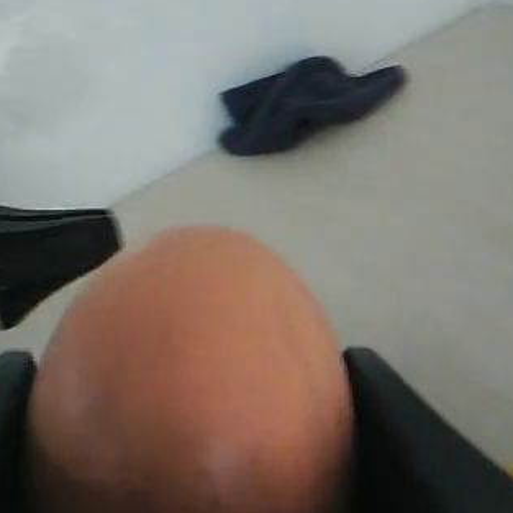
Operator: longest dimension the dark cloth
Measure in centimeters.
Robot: 21.1
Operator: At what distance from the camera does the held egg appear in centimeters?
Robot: 8.5
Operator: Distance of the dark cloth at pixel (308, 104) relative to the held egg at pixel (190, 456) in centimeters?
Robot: 77.6
